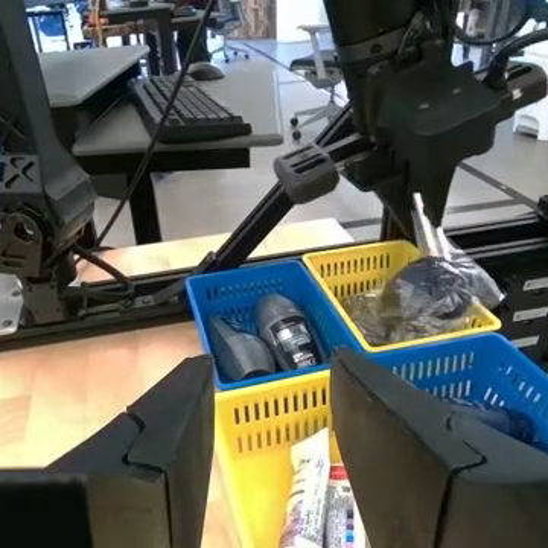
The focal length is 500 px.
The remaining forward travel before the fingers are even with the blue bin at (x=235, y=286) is 13 inches.
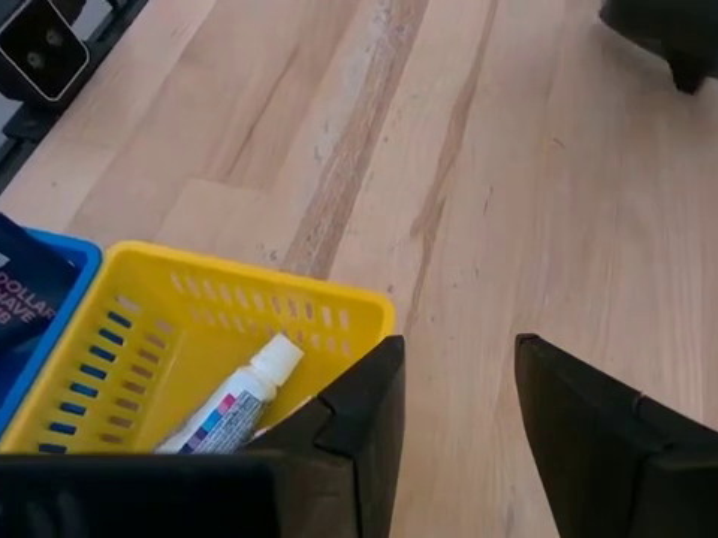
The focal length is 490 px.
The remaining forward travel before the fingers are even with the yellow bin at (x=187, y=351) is 4 inches.
